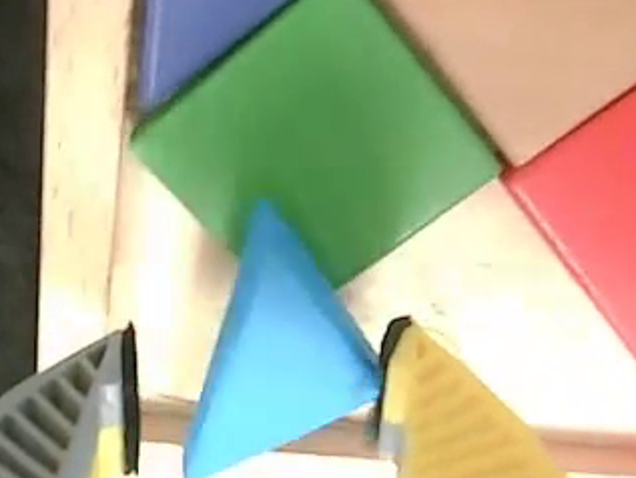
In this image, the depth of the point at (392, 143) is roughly 0.12 meters.
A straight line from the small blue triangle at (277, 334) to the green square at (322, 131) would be 0.03 meters long.
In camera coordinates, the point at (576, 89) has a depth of 0.13 meters.
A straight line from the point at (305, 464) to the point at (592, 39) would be 0.08 meters long.
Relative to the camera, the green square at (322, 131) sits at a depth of 0.12 meters.
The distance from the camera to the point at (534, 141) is 0.13 meters.
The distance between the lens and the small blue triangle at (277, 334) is 0.12 meters.
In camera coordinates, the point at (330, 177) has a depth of 0.12 meters.
